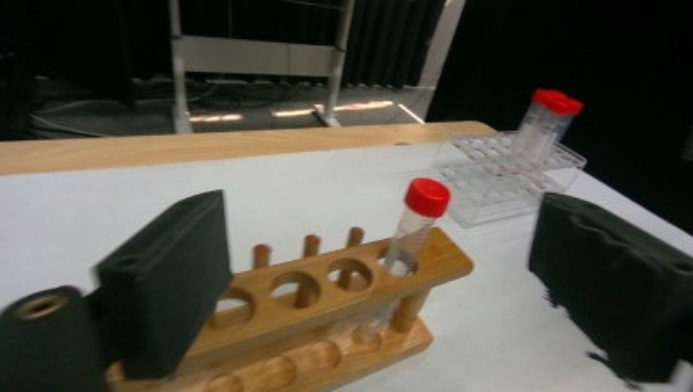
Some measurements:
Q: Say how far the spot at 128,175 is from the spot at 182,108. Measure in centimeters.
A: Approx. 140.9 cm
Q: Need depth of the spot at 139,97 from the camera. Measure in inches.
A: Approx. 70.3 in
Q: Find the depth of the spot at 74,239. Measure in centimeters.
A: Approx. 26.4 cm
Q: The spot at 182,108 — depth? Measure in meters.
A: Approx. 1.585 m
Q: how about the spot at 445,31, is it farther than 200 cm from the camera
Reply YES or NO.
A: YES
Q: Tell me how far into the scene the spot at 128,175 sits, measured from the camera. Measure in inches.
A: Approx. 13.2 in
